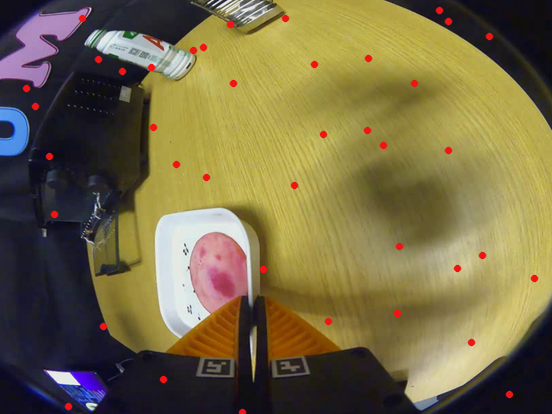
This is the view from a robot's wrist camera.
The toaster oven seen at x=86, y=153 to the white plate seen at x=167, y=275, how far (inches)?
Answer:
8.9 in
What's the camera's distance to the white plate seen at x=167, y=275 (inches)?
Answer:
8.6 in
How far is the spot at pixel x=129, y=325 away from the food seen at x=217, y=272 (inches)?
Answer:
18.0 in
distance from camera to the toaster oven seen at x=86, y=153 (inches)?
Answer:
8.7 in
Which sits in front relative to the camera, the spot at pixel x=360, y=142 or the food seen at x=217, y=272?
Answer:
the spot at pixel x=360, y=142
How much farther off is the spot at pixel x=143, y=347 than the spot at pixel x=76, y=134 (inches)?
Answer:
5.7 in
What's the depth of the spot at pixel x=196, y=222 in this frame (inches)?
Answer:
8.0 in
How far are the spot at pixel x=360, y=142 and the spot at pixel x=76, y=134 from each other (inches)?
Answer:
13.9 in
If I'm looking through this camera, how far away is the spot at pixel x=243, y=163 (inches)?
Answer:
8.0 in
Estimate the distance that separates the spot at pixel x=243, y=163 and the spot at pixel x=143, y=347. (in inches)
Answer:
20.7 in
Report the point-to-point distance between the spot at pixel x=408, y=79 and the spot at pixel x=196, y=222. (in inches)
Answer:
9.3 in
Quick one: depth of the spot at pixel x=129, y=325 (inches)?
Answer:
15.1 in
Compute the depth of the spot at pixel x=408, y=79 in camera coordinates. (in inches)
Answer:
4.7 in
